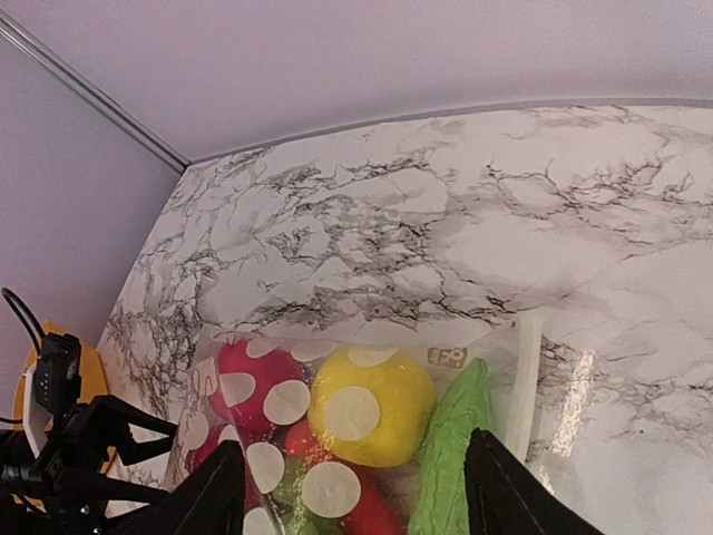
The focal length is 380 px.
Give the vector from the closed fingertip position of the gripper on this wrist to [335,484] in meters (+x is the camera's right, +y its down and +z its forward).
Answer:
(-0.007, 0.057, 0.076)

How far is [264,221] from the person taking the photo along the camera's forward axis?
0.46 m

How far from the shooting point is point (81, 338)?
0.65 meters

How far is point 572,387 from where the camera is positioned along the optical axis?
0.635 feet

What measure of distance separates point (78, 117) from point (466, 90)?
2.404 feet

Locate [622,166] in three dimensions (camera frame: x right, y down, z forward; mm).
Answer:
(207, -74, 231)

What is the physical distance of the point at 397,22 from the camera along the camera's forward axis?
31.0cm

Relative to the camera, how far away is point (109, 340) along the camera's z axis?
0.59 m

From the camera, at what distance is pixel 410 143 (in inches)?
14.79

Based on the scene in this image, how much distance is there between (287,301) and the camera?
0.37 meters

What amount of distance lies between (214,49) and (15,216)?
1.671 ft

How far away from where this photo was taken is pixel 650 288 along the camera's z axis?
18.8 cm

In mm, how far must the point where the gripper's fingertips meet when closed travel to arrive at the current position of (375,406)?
98

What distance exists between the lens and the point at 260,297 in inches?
15.55

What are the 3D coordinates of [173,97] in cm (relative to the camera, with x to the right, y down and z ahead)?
(-29.9, -28.6, 57.1)

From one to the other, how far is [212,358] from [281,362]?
0.223ft

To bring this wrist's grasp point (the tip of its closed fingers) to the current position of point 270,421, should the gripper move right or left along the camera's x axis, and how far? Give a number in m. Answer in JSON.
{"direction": "left", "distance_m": 0.045}

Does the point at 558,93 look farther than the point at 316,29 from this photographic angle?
No

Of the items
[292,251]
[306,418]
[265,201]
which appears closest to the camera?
[306,418]

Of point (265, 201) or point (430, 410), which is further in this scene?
point (265, 201)

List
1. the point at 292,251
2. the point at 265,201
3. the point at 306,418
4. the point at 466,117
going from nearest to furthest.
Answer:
the point at 306,418 → the point at 466,117 → the point at 292,251 → the point at 265,201

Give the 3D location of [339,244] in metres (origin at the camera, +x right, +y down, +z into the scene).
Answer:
(-0.008, -0.019, 0.365)

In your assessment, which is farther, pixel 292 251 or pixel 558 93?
pixel 292 251

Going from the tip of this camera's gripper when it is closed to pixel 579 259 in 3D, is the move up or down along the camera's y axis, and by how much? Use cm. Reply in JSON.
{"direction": "up", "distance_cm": 5.5}

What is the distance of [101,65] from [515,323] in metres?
0.74

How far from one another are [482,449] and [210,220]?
537mm

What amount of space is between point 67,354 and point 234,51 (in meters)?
0.40
